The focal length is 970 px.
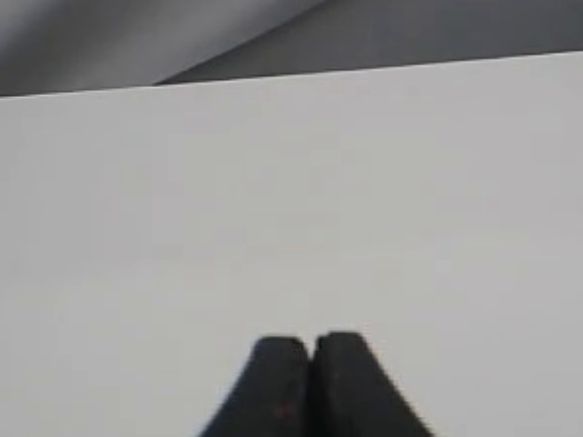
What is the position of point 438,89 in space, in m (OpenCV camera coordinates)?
(0.102, -0.090, 0.667)

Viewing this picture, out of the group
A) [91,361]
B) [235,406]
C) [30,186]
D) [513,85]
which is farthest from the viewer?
[513,85]

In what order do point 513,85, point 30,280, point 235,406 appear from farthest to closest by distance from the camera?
point 513,85
point 30,280
point 235,406

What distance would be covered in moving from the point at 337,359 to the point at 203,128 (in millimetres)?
533

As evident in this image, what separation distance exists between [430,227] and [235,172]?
0.132 metres

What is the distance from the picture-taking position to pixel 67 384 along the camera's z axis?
42.7 cm

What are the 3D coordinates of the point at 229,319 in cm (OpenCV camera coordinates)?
(-2.9, 4.8, 45.8)

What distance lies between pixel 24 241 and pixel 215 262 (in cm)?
11.1

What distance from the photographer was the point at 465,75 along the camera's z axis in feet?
2.246

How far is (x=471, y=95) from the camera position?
0.654 metres

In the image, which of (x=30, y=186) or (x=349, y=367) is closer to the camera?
(x=349, y=367)

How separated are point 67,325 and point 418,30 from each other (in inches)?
24.37

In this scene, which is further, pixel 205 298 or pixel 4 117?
pixel 4 117

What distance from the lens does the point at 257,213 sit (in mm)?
539

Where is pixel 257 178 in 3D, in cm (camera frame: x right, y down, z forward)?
(-2.0, -2.4, 57.4)

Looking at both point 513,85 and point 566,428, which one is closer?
point 566,428

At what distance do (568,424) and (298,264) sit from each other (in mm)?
161

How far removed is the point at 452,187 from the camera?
55.0cm

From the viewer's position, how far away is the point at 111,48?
37.06 inches

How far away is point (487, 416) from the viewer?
39.2 centimetres

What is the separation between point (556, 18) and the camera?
39.13 inches

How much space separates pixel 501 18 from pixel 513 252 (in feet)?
1.817

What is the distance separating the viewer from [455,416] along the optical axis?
39.3 centimetres
